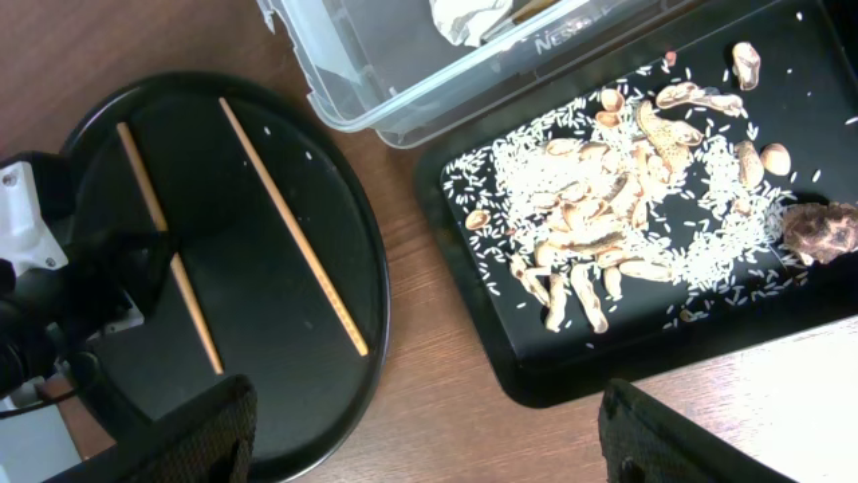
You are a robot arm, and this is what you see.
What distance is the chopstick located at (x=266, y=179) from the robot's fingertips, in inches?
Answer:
11.9 inches
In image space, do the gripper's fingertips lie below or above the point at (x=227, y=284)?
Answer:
below
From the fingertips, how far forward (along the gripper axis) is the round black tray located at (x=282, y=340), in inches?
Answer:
9.0 inches
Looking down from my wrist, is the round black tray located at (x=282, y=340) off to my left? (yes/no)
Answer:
yes
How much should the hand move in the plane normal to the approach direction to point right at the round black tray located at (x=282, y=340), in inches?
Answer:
left: 4.9 inches; down: 6.3 inches
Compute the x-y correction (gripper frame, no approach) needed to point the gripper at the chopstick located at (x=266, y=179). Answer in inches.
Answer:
left: 5.2 inches; down: 1.2 inches
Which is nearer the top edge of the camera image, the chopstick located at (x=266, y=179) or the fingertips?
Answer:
the chopstick located at (x=266, y=179)
